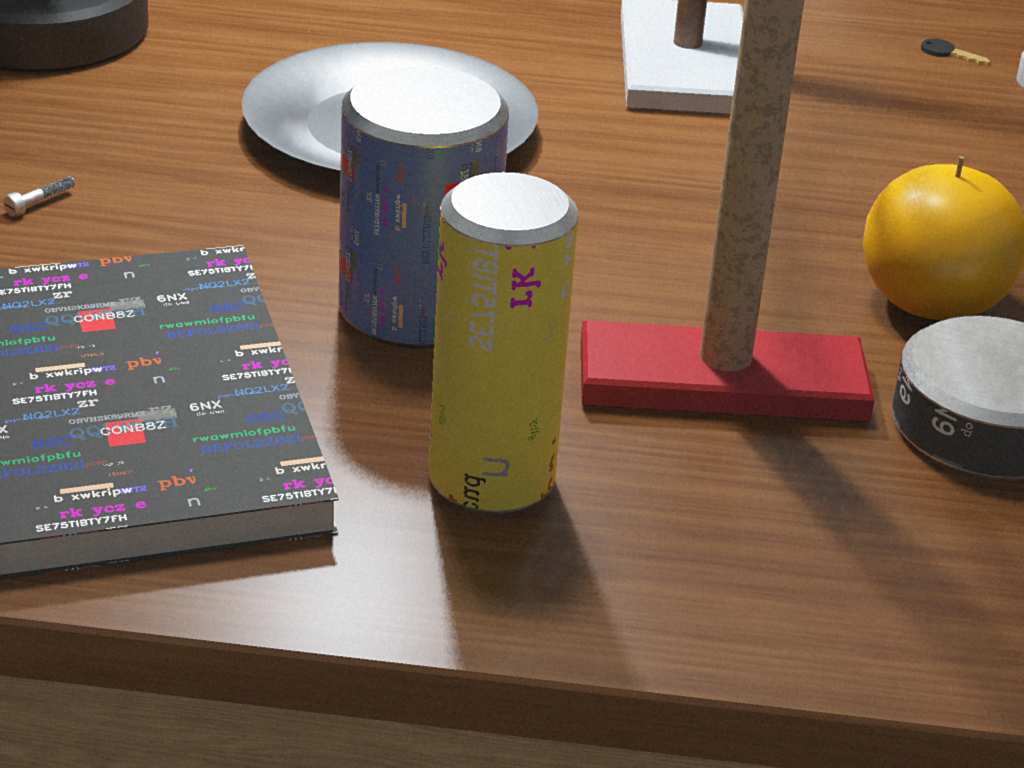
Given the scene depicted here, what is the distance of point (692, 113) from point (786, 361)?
0.275m

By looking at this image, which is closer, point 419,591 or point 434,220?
point 419,591

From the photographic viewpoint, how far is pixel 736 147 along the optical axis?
882mm

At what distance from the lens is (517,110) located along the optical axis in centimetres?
114.5

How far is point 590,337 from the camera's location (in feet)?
3.136

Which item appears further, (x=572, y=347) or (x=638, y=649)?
(x=572, y=347)

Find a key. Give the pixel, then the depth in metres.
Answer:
(949, 50), 1.268 metres

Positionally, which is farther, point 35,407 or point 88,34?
point 88,34

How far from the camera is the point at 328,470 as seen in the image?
2.907ft

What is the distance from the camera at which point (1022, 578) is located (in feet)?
2.798

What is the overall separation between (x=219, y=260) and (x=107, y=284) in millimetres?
55

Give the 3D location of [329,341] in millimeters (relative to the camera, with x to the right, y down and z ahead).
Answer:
(-83, -19, 968)

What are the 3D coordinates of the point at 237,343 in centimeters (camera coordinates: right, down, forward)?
(-12.1, -1.8, 92.9)

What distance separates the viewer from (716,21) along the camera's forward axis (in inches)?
49.35

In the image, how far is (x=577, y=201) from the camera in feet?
3.582

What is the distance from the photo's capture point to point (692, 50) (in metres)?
1.218

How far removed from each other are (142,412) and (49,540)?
0.087m

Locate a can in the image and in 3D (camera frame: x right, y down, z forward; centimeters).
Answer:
[501,340], at (-0.4, -1.7, 81.6)

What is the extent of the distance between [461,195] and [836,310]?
0.272 m
